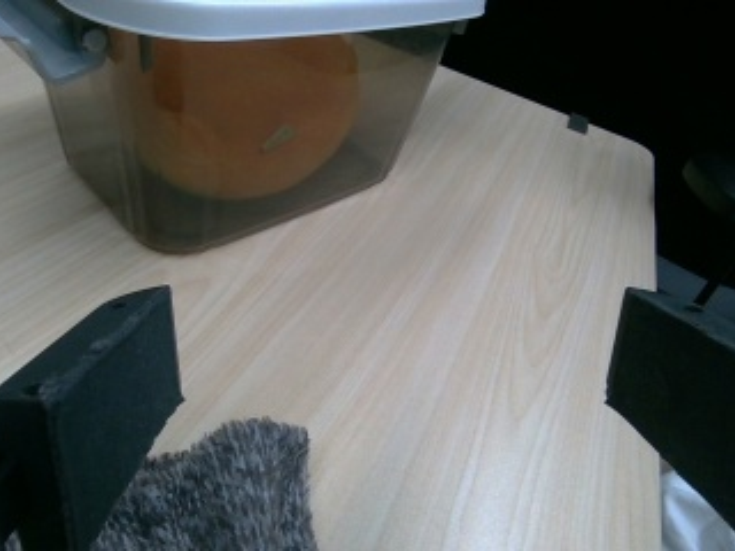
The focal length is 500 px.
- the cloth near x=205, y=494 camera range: 15.7 centimeters.
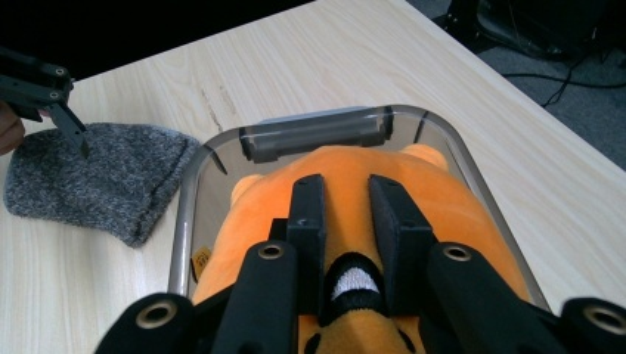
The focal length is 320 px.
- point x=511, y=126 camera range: 35.3 centimeters.
